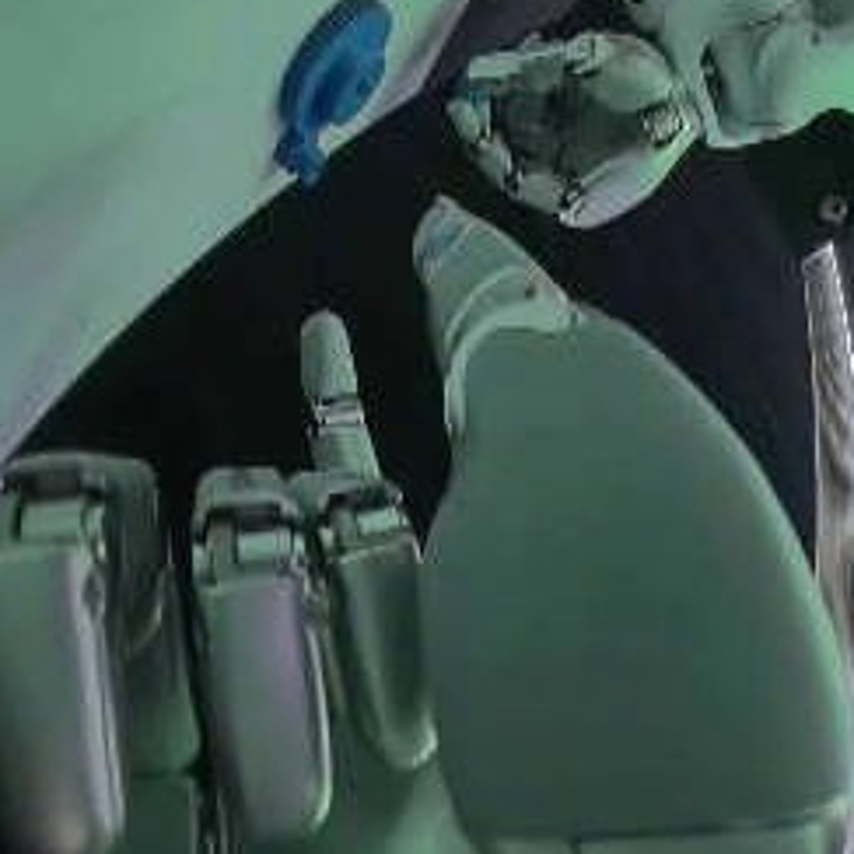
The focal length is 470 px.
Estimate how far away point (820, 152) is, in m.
1.860
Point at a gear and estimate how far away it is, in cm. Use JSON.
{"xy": [327, 78], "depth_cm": 18.0}
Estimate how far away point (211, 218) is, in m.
0.200
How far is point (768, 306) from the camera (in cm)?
166.1
